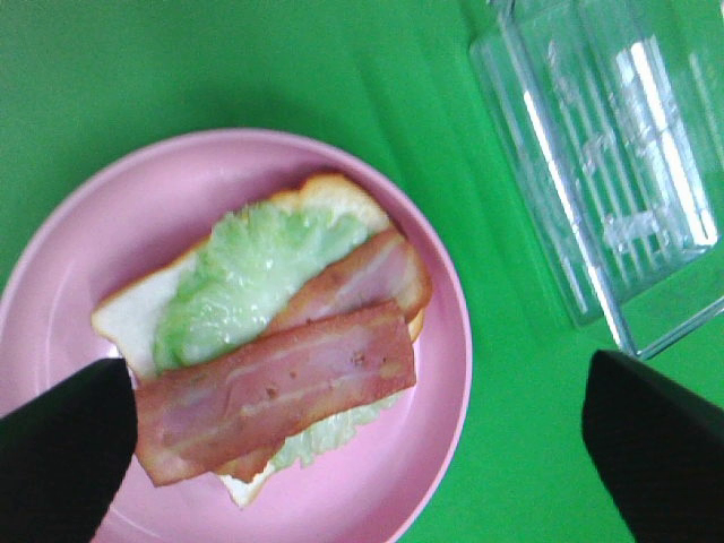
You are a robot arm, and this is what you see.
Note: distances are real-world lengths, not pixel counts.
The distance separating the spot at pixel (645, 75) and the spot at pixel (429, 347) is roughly 21 centimeters.
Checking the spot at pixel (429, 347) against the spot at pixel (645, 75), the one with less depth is the spot at pixel (429, 347).
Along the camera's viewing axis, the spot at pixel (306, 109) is 28 centimeters out.
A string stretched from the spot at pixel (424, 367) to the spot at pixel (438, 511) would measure 9 centimeters.
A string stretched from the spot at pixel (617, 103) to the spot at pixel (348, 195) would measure 19 centimeters.
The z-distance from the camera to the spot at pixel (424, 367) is 29 centimeters.
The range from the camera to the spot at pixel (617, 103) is 34 centimeters.
